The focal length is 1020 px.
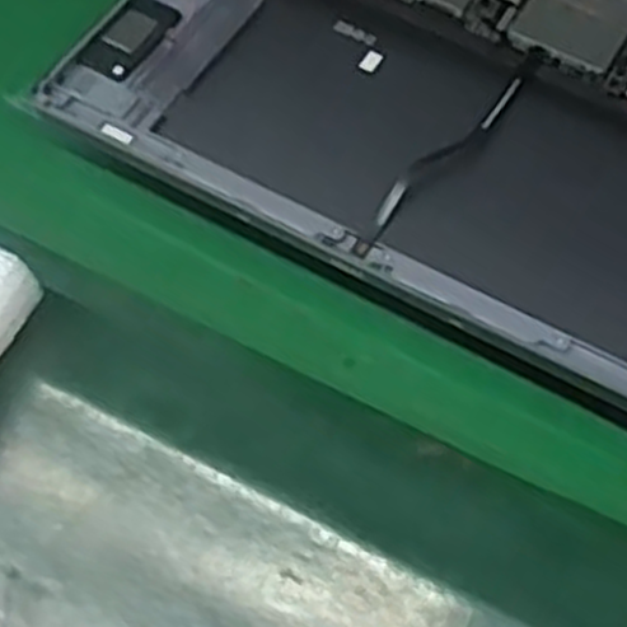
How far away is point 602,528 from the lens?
0.292m

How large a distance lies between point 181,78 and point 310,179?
2.47 inches

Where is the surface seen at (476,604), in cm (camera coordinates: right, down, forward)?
(4.6, 8.2, 28.2)

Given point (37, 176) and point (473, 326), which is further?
point (37, 176)

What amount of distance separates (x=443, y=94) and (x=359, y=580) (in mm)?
166

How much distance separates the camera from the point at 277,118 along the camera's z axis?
34.8 centimetres

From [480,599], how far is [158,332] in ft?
0.429

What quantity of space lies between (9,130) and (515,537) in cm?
23.1

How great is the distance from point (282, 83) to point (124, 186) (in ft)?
0.216

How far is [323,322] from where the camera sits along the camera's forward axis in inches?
13.26

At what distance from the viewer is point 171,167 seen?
33.9 cm

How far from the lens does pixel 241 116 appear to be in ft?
1.147

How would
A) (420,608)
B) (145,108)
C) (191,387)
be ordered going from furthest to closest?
(145,108) → (191,387) → (420,608)

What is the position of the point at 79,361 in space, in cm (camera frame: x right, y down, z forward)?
(-7.1, 1.5, 32.3)

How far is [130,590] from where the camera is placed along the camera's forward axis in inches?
11.63

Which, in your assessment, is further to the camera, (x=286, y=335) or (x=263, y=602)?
(x=286, y=335)

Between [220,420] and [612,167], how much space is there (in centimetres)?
15.3

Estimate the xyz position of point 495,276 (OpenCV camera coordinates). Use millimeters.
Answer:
(57, -12, 315)

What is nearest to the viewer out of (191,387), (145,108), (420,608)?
(420,608)

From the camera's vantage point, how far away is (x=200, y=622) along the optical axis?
289 mm

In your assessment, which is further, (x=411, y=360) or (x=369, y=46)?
(x=369, y=46)

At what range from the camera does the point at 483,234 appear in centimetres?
32.3

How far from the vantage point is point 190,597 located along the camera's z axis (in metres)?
0.292
